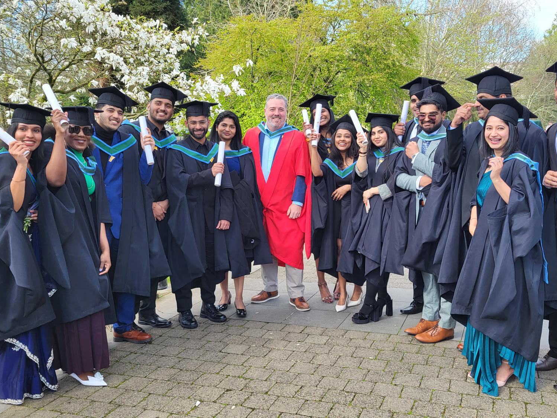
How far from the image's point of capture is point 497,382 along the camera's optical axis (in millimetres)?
3321

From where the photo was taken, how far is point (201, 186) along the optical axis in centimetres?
487

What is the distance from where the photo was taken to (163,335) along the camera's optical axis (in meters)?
4.65

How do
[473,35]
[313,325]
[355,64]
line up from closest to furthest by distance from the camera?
[313,325] < [355,64] < [473,35]

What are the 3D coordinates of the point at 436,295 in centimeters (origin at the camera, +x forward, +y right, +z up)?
(426, 136, -75)

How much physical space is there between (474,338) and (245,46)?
8.13 m

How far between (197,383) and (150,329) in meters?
1.42

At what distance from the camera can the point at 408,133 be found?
468cm

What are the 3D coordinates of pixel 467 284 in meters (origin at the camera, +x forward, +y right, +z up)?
(3.30, 1.27, -0.51)

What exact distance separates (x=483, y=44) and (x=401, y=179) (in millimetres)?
18633

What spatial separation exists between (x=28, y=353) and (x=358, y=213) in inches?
115

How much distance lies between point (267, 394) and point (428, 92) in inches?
104

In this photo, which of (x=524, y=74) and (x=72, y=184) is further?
(x=524, y=74)

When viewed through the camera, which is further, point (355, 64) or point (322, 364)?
point (355, 64)

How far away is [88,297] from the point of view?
3549 millimetres

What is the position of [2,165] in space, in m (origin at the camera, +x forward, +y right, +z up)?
(3.24, -1.72, 0.27)

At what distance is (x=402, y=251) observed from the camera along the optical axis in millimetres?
4341

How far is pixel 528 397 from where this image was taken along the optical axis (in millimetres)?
3161

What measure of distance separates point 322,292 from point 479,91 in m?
2.69

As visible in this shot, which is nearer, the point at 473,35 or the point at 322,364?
the point at 322,364

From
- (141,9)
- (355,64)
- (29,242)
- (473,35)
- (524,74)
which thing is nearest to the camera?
(29,242)

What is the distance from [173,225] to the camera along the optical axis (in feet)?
15.4

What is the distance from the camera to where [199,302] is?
5687mm
